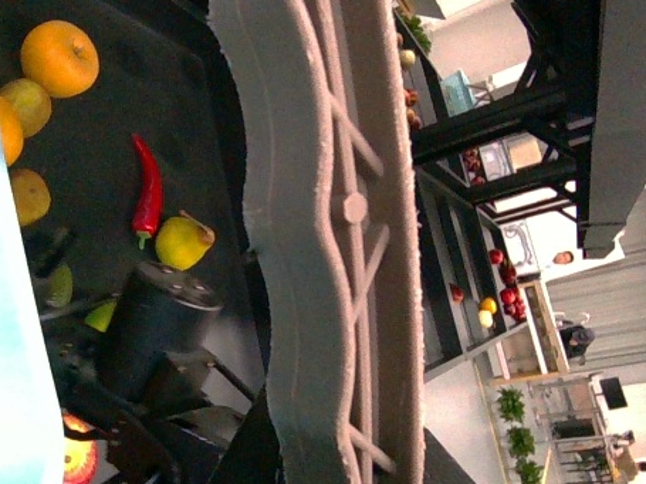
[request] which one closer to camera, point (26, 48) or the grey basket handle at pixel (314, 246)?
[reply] grey basket handle at pixel (314, 246)
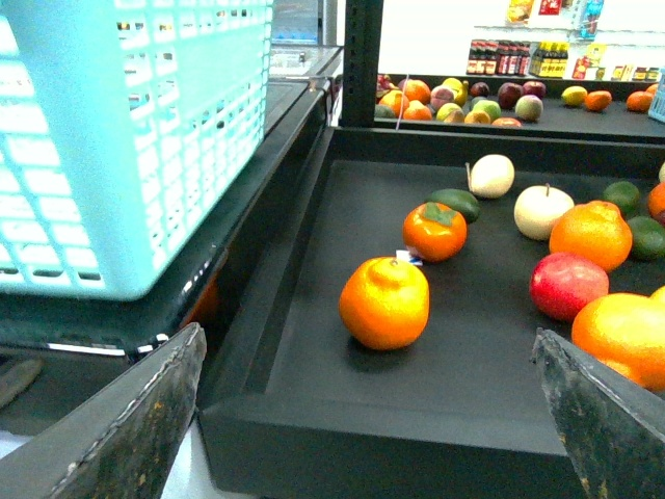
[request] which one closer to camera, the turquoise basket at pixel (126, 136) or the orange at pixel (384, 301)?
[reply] turquoise basket
